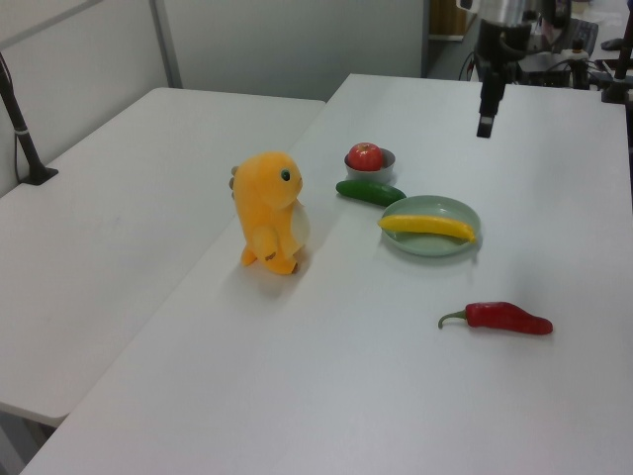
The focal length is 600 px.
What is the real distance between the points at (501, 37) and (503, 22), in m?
0.03
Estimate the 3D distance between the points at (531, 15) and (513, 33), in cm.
3.4
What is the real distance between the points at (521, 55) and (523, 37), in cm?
2.8
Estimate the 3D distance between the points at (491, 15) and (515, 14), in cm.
3.4
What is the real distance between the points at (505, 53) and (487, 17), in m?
0.06
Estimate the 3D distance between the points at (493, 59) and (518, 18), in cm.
6.7
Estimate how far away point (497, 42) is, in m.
0.89
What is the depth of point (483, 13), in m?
0.88
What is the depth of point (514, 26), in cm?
87.7
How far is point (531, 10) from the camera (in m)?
0.86
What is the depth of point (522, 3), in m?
0.85
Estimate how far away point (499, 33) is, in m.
0.88
